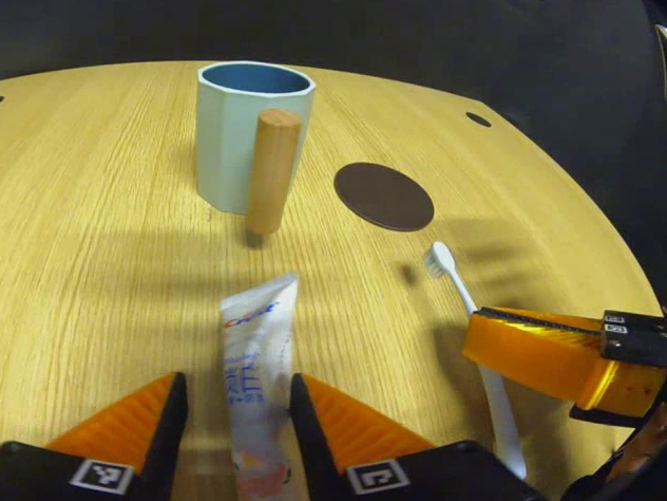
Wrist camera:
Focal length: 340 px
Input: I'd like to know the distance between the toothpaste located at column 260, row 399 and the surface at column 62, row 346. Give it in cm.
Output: 11.2
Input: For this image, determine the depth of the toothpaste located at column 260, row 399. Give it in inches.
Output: 5.4
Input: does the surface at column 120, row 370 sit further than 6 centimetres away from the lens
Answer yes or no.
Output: yes
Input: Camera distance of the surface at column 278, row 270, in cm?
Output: 21.2
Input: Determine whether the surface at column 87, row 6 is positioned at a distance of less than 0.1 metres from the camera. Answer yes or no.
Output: no
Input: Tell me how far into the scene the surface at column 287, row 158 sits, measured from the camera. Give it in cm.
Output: 16.8
